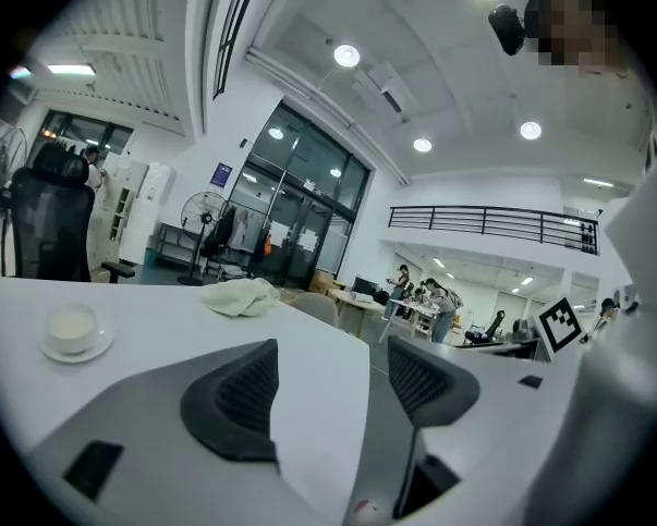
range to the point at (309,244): 439.8 centimetres.
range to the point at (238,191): 308.8 centimetres.
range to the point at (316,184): 418.8 centimetres.
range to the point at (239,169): 282.2 centimetres.
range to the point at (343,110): 341.7 centimetres.
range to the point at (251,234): 342.2 centimetres.
